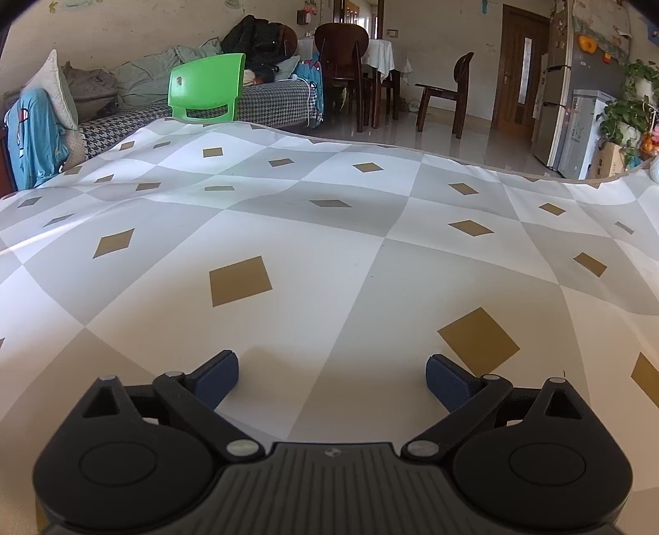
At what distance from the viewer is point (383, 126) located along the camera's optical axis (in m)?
2.391

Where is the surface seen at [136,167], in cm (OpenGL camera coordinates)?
(-42.9, 25.9, -53.8)

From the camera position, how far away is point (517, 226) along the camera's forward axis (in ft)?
1.171

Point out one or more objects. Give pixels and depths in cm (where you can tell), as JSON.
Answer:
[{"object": "blue garment", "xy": [33, 136]}, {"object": "sofa", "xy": [264, 103], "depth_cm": 126.7}, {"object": "green chair", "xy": [206, 89], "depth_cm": 73.3}]

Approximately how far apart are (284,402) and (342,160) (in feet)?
1.631

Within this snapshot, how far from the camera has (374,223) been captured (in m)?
0.303

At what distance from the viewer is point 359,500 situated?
0.140ft

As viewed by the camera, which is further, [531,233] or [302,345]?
[531,233]

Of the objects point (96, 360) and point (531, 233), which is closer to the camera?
point (96, 360)

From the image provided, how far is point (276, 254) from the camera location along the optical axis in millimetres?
243

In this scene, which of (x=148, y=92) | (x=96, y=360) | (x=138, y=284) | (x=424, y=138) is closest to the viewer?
(x=96, y=360)

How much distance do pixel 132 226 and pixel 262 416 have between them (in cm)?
27.9

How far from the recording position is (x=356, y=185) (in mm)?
441

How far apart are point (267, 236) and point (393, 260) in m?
0.111

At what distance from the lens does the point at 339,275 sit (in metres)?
0.222

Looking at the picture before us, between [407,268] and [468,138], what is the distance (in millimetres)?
2882

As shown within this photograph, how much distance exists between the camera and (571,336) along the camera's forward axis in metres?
0.174

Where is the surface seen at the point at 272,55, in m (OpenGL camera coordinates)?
(-0.387, 1.515, -1.575)
